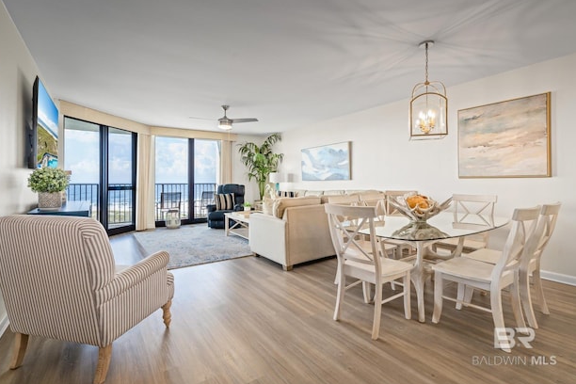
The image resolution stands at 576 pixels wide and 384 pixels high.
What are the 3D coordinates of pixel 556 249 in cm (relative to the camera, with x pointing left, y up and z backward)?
(-309, -66, -324)

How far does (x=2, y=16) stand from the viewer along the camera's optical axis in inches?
84.9

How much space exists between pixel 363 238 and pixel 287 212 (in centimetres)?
102

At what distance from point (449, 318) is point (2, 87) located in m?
4.09

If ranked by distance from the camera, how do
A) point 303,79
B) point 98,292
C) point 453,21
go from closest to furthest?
point 98,292, point 453,21, point 303,79

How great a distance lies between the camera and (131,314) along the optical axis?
5.92ft

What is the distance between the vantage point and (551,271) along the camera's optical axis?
129 inches

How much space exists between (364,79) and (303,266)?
269 centimetres

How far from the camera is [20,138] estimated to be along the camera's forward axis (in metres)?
2.68

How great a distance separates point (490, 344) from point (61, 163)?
616cm

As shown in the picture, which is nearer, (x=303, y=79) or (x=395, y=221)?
(x=395, y=221)

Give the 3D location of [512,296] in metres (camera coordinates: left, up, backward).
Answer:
(-1.67, -0.77, -2.11)

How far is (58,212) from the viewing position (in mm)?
2437

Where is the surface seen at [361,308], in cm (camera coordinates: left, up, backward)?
(-68, -107, -260)

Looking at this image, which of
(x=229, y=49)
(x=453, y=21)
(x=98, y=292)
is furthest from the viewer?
(x=229, y=49)

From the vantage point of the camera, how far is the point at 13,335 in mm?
2204

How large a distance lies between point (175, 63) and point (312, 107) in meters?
2.72

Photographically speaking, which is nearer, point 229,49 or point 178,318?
point 178,318

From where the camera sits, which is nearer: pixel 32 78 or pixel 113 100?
pixel 32 78

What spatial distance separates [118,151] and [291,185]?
4.17 m

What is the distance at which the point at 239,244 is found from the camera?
506 cm

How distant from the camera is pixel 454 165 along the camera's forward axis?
4117 millimetres

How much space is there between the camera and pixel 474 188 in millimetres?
3889
